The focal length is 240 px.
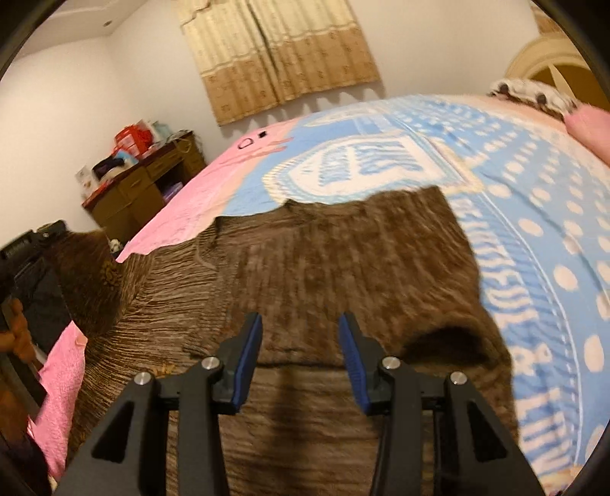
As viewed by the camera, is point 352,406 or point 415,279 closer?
point 352,406

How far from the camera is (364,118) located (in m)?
0.604

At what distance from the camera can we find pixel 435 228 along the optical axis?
0.535 feet

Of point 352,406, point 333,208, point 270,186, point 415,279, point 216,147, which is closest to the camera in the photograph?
point 352,406

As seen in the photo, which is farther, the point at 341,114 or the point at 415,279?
the point at 341,114

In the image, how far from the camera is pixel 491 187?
19.5 cm

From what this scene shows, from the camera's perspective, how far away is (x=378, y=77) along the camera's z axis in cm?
133.8

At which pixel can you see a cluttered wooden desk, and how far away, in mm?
(141,191), 1341 mm

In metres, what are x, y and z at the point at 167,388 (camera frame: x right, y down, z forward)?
(-0.045, 0.045, 0.063)

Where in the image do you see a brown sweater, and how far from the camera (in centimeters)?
(343, 260), 18.0 centimeters

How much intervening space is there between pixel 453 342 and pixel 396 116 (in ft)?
2.172

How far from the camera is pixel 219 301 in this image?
19.1 centimetres

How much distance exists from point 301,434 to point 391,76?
7.041 ft

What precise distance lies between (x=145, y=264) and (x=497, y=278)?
15.82 inches

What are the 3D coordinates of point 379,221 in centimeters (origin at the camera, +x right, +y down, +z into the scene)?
(7.2, -3.4, 19.3)

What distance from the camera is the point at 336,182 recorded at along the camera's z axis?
304 millimetres

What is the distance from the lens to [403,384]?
6.2cm

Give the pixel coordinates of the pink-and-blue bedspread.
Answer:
[534,198]

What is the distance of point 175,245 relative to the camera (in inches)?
12.18

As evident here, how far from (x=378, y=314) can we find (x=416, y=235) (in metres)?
0.074
